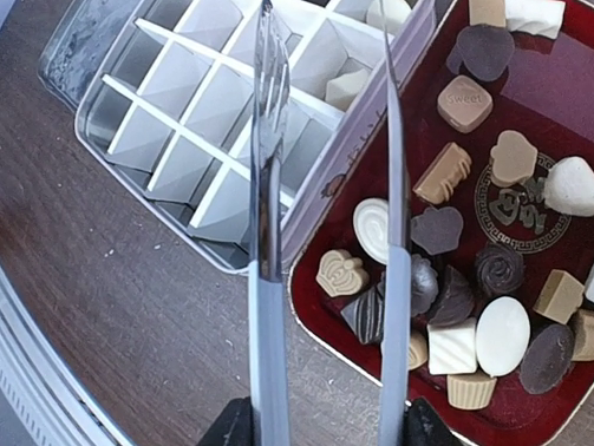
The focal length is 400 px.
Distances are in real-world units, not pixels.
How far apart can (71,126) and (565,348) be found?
1.358 feet

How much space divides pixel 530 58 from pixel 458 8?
0.051 m

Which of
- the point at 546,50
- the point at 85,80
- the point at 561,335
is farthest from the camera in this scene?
the point at 85,80

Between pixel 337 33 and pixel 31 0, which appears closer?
pixel 337 33

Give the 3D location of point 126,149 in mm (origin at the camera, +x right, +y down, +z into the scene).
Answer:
(-109, -46, 238)

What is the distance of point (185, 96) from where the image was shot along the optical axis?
24.5 centimetres

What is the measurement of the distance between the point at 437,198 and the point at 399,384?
0.121 metres

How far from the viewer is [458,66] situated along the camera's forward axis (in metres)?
0.201

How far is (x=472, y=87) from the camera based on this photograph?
0.620ft

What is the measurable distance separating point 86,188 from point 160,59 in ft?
0.489

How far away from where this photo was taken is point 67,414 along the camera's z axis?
305 mm

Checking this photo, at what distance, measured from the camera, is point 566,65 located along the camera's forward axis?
0.589ft

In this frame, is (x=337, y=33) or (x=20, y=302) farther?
(x=20, y=302)

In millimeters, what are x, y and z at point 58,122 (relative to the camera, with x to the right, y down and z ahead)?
(-240, -97, 343)

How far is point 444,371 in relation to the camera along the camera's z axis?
0.180 metres

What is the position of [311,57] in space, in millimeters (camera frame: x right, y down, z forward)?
(7, -85, 193)

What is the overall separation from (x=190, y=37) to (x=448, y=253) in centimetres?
19.8

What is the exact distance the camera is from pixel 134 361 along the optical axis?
0.277m

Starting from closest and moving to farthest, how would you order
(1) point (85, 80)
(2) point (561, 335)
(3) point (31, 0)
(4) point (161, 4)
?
(2) point (561, 335) < (4) point (161, 4) < (1) point (85, 80) < (3) point (31, 0)

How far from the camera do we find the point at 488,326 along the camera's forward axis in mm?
171

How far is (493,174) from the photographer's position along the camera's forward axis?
7.05 inches
